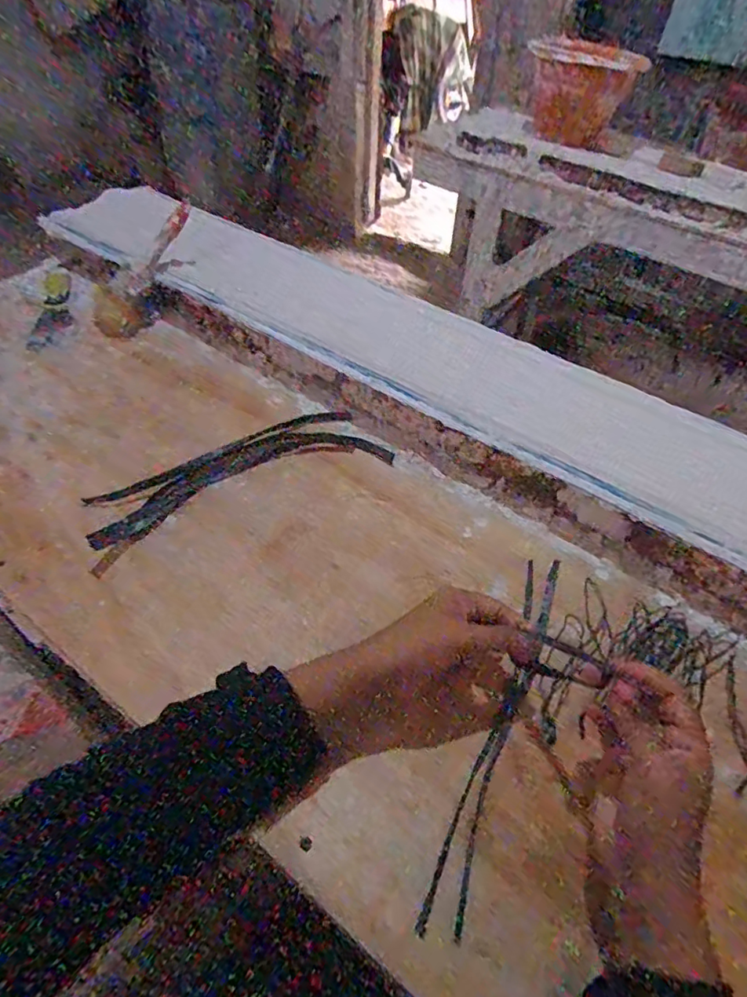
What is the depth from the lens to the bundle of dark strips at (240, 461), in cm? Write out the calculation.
Opposite edges: (91, 569), (394, 453)
True size across the view ≈ 33.3 cm
Size in the image = sqrt((394 - 91)^2 + (569 - 453)^2) = 324 px
Focal length ≈ 540 px
Depth = focal length * true size / size in the image = 540 * 33.3 / 324 = 55.5 cm
